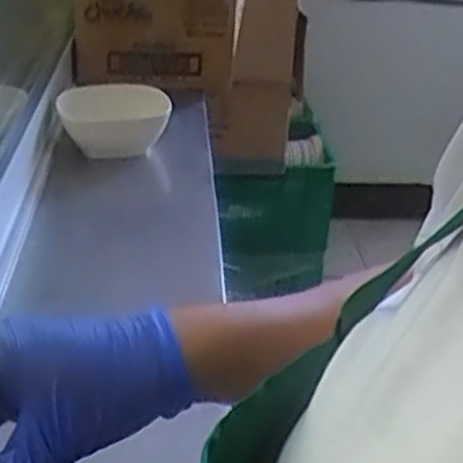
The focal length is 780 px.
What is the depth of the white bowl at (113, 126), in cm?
97.1
